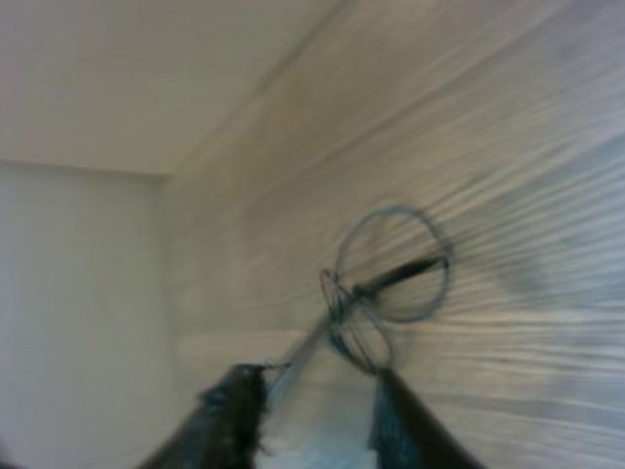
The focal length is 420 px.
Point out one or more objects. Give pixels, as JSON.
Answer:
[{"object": "strand", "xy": [314, 345]}]

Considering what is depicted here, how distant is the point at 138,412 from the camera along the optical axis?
93.2cm

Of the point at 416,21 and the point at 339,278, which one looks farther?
the point at 339,278

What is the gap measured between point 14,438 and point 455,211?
89.6cm

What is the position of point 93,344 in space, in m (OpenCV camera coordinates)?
(-0.467, 0.234, 0.907)

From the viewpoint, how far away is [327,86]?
1.731 feet

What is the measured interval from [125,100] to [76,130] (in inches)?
5.58

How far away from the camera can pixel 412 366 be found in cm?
43.1

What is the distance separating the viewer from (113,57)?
552mm

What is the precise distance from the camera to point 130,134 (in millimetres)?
777

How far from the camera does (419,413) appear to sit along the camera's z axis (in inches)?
2.73

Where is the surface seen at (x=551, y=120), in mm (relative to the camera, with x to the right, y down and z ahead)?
(182, -87, 315)

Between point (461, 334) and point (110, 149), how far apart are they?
732mm

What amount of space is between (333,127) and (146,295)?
2.253 ft

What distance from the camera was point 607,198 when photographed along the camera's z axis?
28.7 cm

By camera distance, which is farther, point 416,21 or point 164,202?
point 164,202

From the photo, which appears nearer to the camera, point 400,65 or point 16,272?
point 400,65

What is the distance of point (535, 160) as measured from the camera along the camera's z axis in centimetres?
32.5
